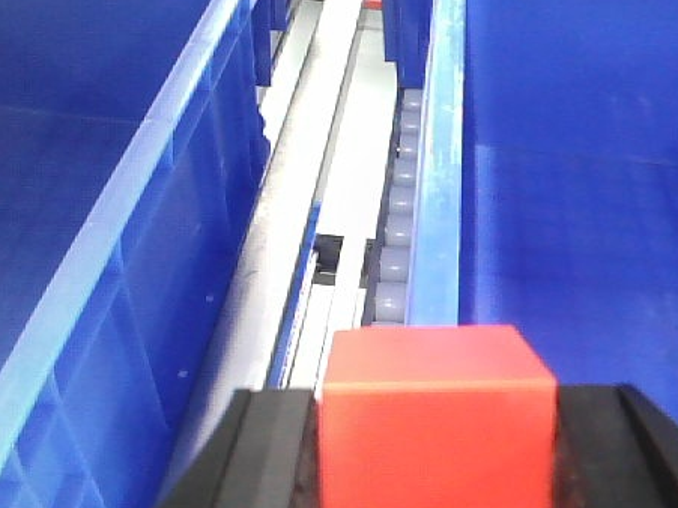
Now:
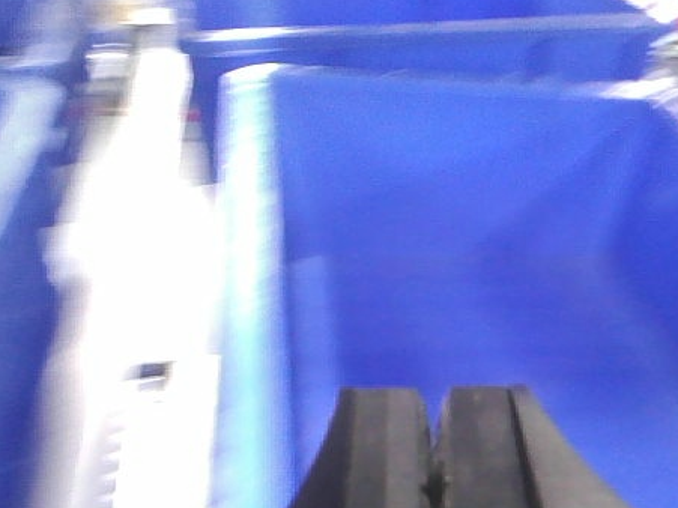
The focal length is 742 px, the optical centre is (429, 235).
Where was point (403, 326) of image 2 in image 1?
[577, 225]
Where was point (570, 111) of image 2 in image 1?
out of view
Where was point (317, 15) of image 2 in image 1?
out of view
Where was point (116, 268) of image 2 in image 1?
[304, 133]
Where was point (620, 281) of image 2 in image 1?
out of view
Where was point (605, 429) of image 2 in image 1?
out of view
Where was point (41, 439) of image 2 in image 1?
[230, 281]
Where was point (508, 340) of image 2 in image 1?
out of view
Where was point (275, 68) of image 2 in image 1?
out of view
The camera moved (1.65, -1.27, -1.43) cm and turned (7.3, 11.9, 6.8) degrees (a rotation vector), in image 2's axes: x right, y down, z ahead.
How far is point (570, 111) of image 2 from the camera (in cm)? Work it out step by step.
Same point in image 1: out of view, so can't triangulate
Depth ≈ 60.6 cm
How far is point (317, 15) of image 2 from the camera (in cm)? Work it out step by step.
Same point in image 1: out of view, so can't triangulate
Depth ≈ 89.3 cm
